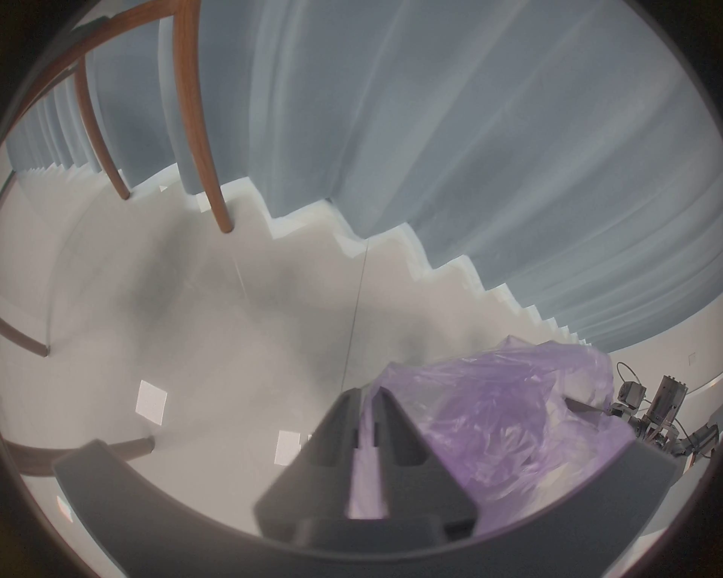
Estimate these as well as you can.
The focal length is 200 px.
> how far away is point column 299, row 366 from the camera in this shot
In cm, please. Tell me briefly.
Approximately 30.4 cm.
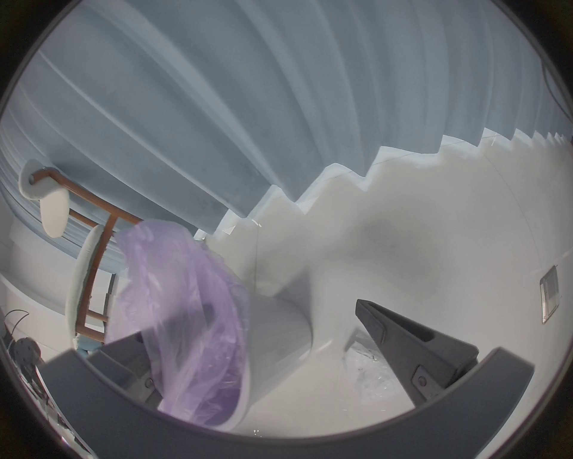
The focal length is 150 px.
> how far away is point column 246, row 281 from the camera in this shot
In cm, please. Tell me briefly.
Approximately 45.7 cm.
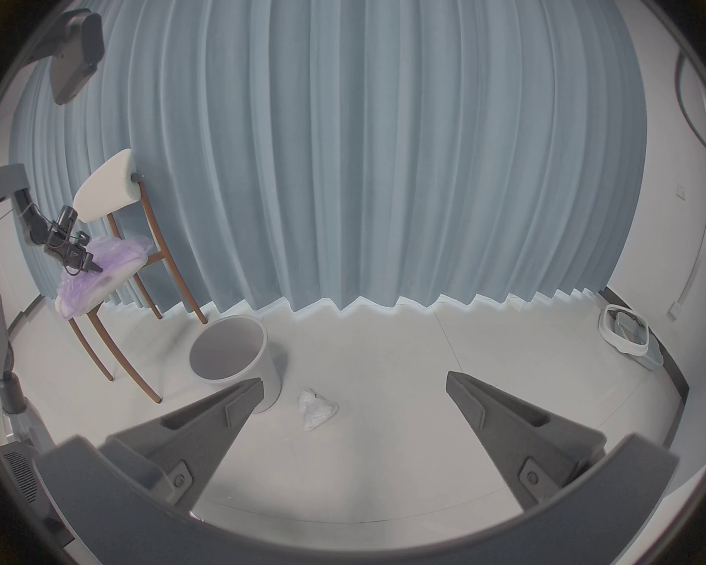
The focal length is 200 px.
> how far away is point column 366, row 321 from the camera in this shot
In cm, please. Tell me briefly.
Approximately 81.0 cm.
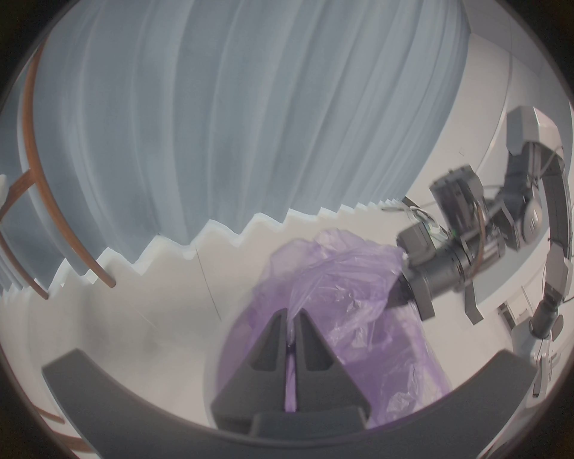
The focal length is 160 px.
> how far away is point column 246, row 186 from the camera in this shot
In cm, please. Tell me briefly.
Approximately 43.9 cm.
